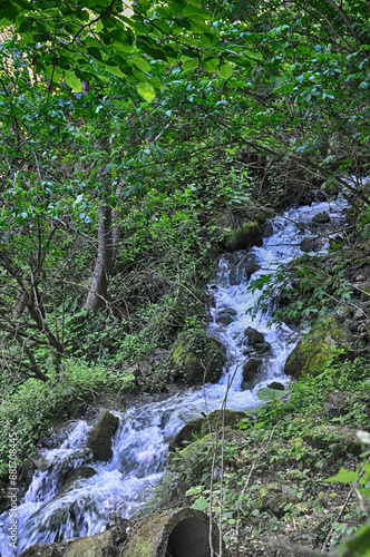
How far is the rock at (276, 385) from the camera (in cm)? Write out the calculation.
Opposite edges: (268, 384), (284, 389)
Real size ~ 28.9 cm
Size in pixels = sqrt((284 - 268)**2 + (389 - 384)**2) = 17 px
Focal length ~ 380 px
Depth = focal length * real size / size in pixels = 380 * 28.9 / 17 = 646.0 cm
